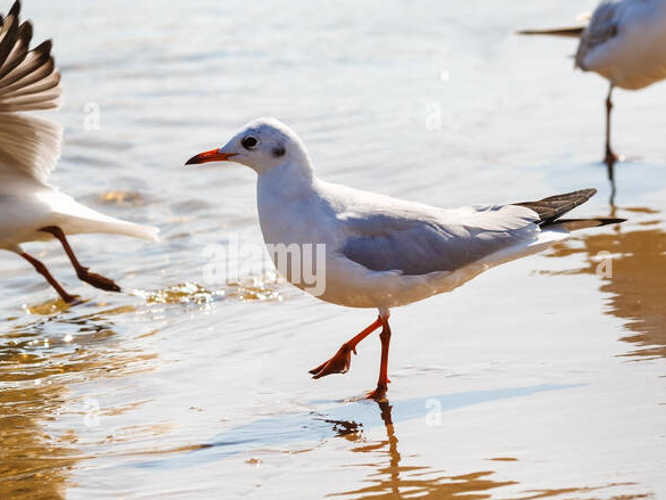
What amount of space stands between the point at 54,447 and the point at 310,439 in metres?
0.90

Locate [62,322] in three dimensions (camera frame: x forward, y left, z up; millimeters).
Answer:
(7289, 1243, -333)

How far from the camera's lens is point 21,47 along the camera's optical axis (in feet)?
21.5

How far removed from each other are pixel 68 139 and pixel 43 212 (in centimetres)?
279

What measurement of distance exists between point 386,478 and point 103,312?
2781mm

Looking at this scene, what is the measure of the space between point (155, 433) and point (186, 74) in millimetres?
6149

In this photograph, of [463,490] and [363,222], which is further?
[363,222]

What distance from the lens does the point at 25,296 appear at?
7842 millimetres

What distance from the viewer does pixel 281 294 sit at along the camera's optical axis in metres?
7.21

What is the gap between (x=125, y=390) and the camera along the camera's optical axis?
6.07 m

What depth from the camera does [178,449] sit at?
529 cm

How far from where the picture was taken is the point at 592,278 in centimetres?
684

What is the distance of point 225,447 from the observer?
17.3ft

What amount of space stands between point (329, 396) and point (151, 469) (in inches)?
35.0

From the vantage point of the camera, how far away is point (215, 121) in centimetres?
1021

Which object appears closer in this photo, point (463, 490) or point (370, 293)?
point (463, 490)

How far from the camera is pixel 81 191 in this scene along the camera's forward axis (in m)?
9.16

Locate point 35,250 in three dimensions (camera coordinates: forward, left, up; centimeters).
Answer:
(887, 166, 0)

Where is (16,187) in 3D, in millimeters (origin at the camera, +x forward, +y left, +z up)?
(7381, 1467, 291)

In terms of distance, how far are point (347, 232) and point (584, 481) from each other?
4.49 ft
